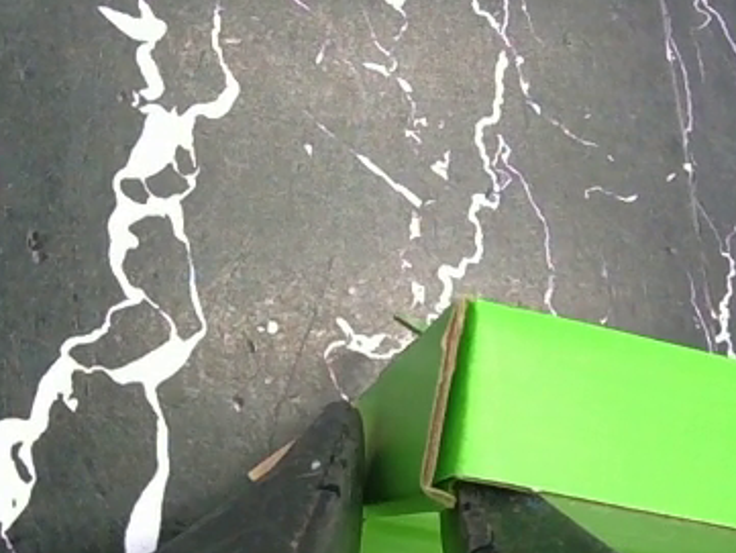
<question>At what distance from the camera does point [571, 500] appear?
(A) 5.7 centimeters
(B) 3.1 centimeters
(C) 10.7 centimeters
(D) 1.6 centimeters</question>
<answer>(C) 10.7 centimeters</answer>
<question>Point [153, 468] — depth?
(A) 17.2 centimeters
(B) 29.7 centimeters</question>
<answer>(A) 17.2 centimeters</answer>
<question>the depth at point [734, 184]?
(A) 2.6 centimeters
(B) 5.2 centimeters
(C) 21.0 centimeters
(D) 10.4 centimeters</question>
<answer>(C) 21.0 centimeters</answer>
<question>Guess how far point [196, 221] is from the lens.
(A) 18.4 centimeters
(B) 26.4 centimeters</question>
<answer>(A) 18.4 centimeters</answer>
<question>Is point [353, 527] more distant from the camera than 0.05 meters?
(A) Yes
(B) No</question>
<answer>(A) Yes</answer>
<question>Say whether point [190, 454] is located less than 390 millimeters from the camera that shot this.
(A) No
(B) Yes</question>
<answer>(B) Yes</answer>
